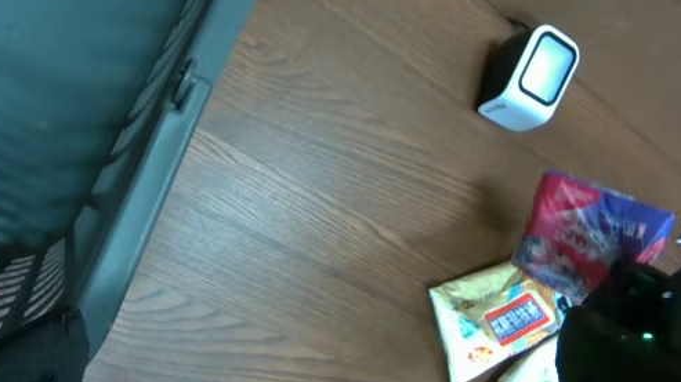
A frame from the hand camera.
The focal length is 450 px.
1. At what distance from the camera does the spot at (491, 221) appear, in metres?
0.644 m
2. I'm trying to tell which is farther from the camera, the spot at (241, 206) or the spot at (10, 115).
the spot at (241, 206)
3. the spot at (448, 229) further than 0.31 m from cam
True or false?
true
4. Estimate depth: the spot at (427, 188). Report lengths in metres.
0.595 m
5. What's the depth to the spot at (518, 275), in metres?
0.613 m
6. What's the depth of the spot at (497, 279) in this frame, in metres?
0.607 m
